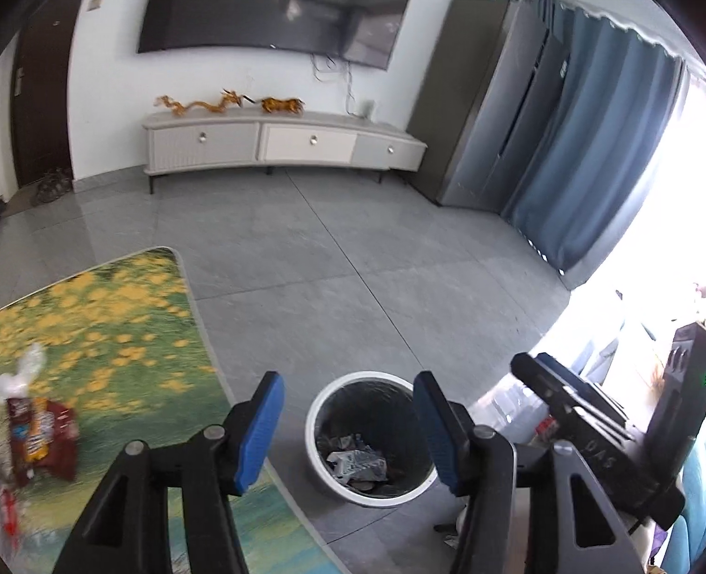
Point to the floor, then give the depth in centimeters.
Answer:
[353,258], 121.4 centimeters

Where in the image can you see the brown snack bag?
(39, 437)

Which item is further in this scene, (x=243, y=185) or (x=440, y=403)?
(x=243, y=185)

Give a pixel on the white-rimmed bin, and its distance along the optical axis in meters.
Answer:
(316, 409), 0.429 meters

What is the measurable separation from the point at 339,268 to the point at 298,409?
23.91 inches

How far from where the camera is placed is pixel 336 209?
4.957 ft

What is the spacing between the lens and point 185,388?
210 millimetres

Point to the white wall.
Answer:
(106, 104)

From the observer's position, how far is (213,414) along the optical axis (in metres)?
0.202

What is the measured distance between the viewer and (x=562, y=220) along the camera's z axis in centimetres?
176.2

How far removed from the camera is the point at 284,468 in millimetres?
549

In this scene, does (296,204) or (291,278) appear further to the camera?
(296,204)

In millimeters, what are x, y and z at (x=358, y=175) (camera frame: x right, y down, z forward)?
(41, -822, 1988)

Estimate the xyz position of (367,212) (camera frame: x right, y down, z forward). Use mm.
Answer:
(80, -421, 1576)

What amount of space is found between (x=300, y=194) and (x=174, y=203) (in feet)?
2.288

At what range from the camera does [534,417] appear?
2.738 ft

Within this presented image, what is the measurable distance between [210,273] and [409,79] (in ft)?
6.307

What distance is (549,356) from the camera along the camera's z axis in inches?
8.05

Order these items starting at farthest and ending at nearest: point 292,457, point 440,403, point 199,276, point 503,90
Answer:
point 503,90 → point 199,276 → point 292,457 → point 440,403

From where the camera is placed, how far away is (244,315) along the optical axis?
33.20 inches

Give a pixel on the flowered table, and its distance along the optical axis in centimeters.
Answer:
(135,341), 22.3 centimeters

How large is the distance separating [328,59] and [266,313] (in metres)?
1.610

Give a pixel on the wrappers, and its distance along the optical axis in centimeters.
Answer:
[356, 462], 48.1 centimeters
